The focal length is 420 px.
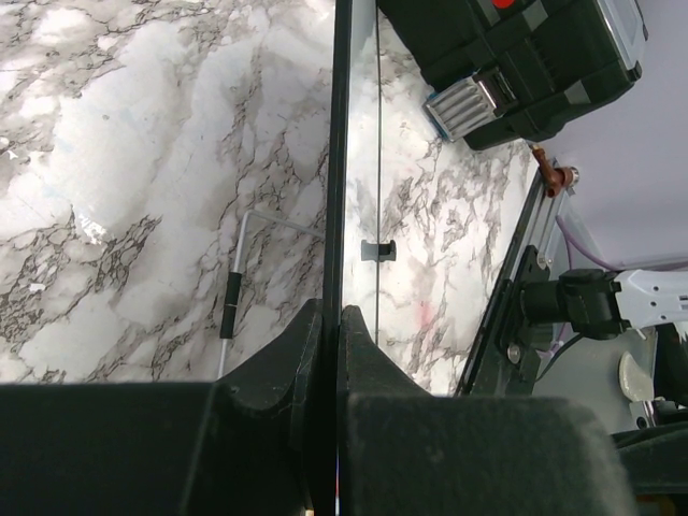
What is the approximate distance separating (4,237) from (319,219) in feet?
0.806

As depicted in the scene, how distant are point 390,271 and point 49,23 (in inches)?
14.14

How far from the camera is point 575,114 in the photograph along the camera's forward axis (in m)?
0.500

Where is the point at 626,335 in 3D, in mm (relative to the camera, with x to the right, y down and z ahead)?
(601, 157, 896)

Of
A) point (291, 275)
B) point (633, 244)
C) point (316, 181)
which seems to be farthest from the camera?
point (633, 244)

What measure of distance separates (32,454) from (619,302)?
58.9 centimetres

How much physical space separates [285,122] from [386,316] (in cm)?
22.5

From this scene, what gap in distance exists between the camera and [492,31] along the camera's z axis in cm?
45.8

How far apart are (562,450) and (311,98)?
0.444 meters

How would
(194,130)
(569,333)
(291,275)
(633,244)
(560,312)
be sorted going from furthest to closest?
1. (633,244)
2. (569,333)
3. (560,312)
4. (291,275)
5. (194,130)

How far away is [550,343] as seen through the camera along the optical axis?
2.200ft

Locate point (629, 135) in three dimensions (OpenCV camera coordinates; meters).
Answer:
(0.467, -0.210, 0.688)

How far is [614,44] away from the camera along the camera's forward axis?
1.453ft

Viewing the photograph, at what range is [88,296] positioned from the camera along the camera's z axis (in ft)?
0.920

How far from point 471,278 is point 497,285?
64 mm

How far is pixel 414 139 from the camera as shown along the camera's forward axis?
0.534m

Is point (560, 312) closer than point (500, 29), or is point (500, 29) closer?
point (500, 29)

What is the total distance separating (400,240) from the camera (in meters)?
0.488

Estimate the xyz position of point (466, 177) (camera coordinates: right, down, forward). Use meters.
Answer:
(0.169, -0.121, 0.596)

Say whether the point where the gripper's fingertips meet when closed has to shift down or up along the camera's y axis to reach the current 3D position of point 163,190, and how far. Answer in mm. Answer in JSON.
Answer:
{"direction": "up", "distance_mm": 74}

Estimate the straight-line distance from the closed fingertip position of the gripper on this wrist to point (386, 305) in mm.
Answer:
314

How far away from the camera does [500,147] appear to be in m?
0.674

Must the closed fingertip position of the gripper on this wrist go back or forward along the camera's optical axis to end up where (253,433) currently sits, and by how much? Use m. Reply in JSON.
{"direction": "back", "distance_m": 0.103}

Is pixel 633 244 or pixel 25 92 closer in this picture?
pixel 25 92

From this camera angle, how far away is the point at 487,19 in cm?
45.5

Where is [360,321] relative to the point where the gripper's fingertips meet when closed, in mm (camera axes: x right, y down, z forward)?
(10, -1, -24)

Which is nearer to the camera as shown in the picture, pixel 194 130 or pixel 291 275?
pixel 194 130
